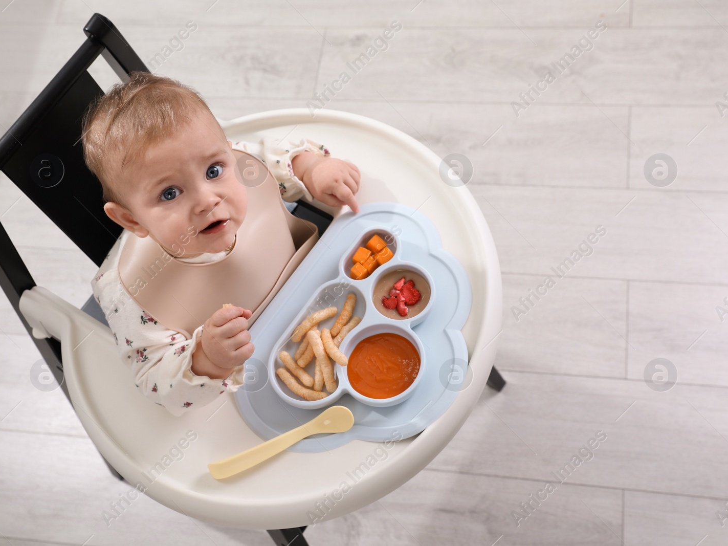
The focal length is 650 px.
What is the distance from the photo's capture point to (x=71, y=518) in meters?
1.33

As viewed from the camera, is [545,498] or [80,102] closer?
[80,102]

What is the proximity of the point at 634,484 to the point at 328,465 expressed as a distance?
0.79 m

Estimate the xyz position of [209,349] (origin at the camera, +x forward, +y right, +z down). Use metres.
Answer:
(0.73, -0.17, 0.09)

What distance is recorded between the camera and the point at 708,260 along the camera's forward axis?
1437 mm

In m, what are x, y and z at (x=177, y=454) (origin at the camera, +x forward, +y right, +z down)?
(0.79, -0.23, 0.22)

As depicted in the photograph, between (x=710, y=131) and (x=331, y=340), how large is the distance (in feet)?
4.04

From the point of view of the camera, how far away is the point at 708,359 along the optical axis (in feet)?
4.44

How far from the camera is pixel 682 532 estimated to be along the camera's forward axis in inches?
48.6

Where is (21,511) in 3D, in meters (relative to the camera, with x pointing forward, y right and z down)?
(1.34, -0.71, 0.49)

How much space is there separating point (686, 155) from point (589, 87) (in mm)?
287

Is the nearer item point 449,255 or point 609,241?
point 449,255

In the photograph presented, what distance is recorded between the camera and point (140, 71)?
0.84 meters

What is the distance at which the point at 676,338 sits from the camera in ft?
4.51

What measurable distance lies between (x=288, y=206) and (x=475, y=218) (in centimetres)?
28

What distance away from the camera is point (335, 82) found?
5.71 feet

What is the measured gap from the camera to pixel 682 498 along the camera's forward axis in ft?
4.12

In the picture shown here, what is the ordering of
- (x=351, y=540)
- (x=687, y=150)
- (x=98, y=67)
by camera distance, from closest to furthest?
(x=351, y=540) < (x=687, y=150) < (x=98, y=67)

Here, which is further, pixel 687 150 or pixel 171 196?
pixel 687 150

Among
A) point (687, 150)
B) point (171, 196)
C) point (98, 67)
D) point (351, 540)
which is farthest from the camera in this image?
point (98, 67)

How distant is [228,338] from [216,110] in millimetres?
1147

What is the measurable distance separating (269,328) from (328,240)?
0.15 meters

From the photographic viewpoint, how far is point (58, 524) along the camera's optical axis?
4.34 feet
